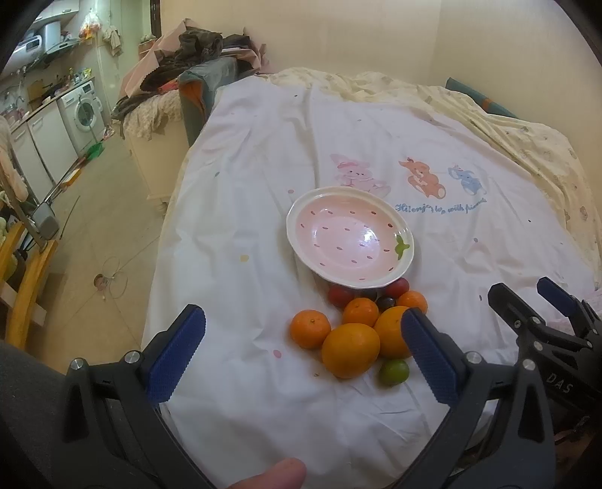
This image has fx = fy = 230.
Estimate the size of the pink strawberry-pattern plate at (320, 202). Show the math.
Actual size ≈ 20.0 cm
Edges: (294, 201), (405, 274)
Size in pixels = √((405 − 294)² + (274 − 201)²) = 133 px
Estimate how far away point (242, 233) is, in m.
0.310
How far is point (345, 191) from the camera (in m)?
0.402
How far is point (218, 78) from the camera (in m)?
0.506
